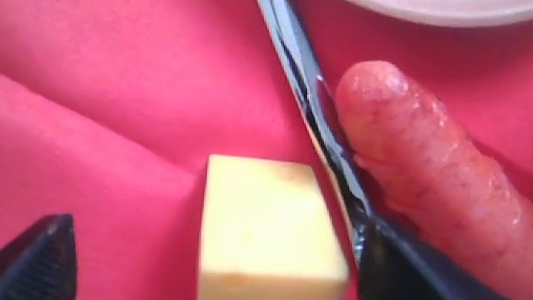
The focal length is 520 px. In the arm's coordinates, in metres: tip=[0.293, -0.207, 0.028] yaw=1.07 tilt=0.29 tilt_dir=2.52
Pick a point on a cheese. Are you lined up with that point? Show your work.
Cheese: pixel (273, 264)
Spot straight below the gripper: (224, 252)
Offset right in the image ~ 0.011 m
Offset up in the image ~ -0.002 m
Image right, in the arm's axes = (cos(yaw), sin(yaw)) = (cos(1.07), sin(1.07)) = (0.480, 0.877)
Image up, in the arm's axes = (-sin(yaw), cos(yaw)) = (-0.877, 0.480)
Move = offset right * image right + offset up * image up = 0.011 * (0.480, 0.877) + (-0.002) * (-0.877, 0.480) = (0.007, 0.009) m
Goal = tip + move = (0.293, -0.207) + (0.007, 0.009) = (0.300, -0.198) m
Distance to move = sqrt(0.007**2 + 0.009**2) = 0.011 m
Lined up (within 0.02 m)? 0.011 < 0.02, so yes
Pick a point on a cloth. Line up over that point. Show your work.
Cloth: pixel (77, 48)
Spot straight below the gripper: (224, 252)
Offset right in the image ~ -0.042 m
Offset up in the image ~ 0.049 m
Image right, in the arm's axes = (cos(yaw), sin(yaw)) = (cos(1.07), sin(1.07)) = (0.480, 0.877)
Image up, in the arm's axes = (-sin(yaw), cos(yaw)) = (-0.877, 0.480)
Move = offset right * image right + offset up * image up = -0.042 * (0.480, 0.877) + 0.049 * (-0.877, 0.480) = (-0.063, -0.013) m
Goal = tip + move = (0.293, -0.207) + (-0.063, -0.013) = (0.230, -0.220) m
Distance to move = sqrt((-0.063)**2 + (-0.013)**2) = 0.064 m
Already lined up (within 0.02 m)? 0.064 >= 0.02, so no
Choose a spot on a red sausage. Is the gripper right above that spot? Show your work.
Red sausage: pixel (455, 193)
Spot straight below the gripper: (224, 252)
Offset right in the image ~ 0.062 m
Offset up in the image ~ 0.010 m
Image right, in the arm's axes = (cos(yaw), sin(yaw)) = (cos(1.07), sin(1.07)) = (0.480, 0.877)
Image up, in the arm's axes = (-sin(yaw), cos(yaw)) = (-0.877, 0.480)
Move = offset right * image right + offset up * image up = 0.062 * (0.480, 0.877) + 0.010 * (-0.877, 0.480) = (0.021, 0.059) m
Goal = tip + move = (0.293, -0.207) + (0.021, 0.059) = (0.314, -0.148) m
Distance to move = sqrt(0.021**2 + 0.059**2) = 0.063 m
Lined up (within 0.02 m)? 0.063 >= 0.02, so no
